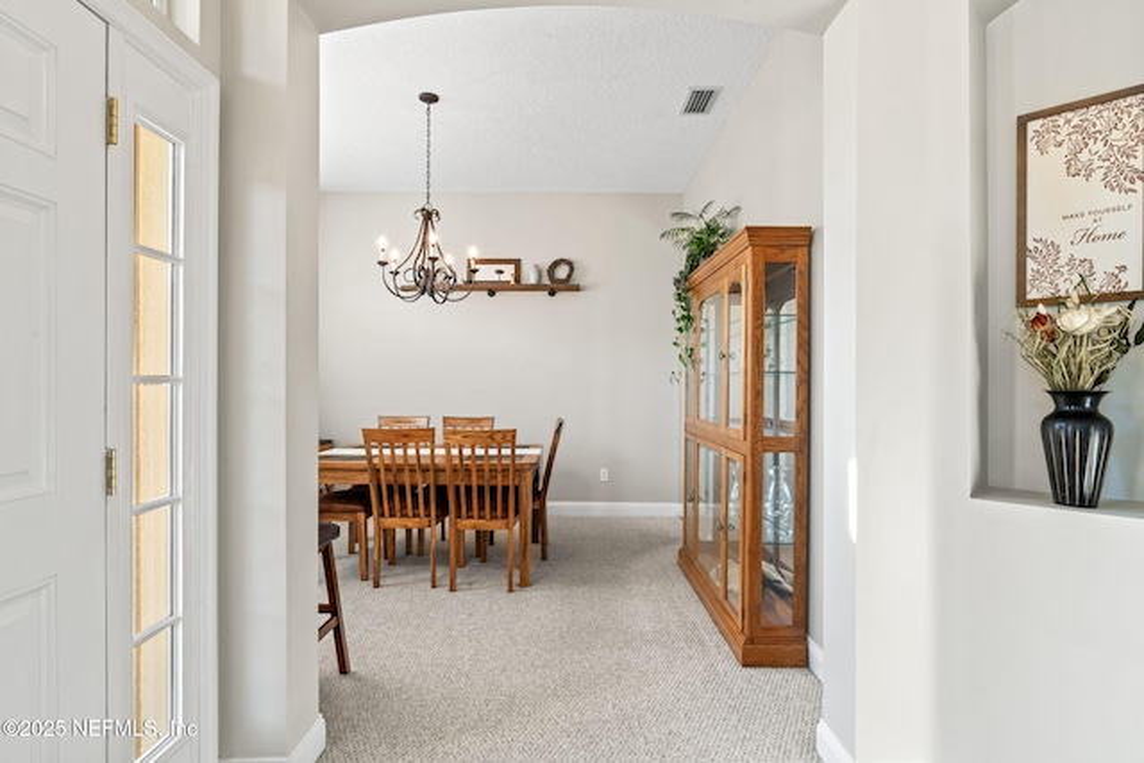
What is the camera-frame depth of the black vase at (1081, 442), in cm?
142.4
